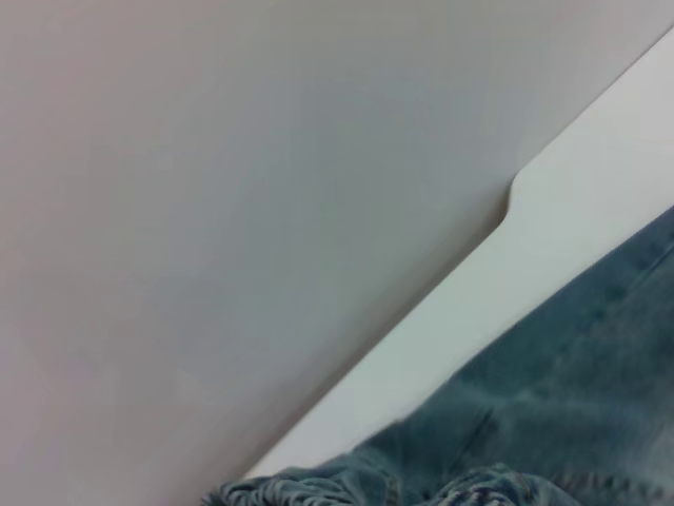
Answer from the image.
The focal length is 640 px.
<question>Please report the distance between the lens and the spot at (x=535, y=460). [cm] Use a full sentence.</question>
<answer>The spot at (x=535, y=460) appears at a camera distance of 36.6 cm.</answer>
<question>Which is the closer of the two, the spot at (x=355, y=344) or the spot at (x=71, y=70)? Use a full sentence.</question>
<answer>In the depth comparison of the spot at (x=355, y=344) and the spot at (x=71, y=70), the closer one is the spot at (x=71, y=70).</answer>
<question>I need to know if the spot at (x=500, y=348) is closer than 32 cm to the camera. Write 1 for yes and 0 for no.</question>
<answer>0</answer>
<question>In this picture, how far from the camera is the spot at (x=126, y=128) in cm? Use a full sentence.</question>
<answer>The spot at (x=126, y=128) appears at a camera distance of 26.8 cm.</answer>
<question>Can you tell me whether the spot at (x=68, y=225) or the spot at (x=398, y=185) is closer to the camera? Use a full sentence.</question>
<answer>Between the spot at (x=68, y=225) and the spot at (x=398, y=185), the one that comes first in depth is the spot at (x=68, y=225).</answer>
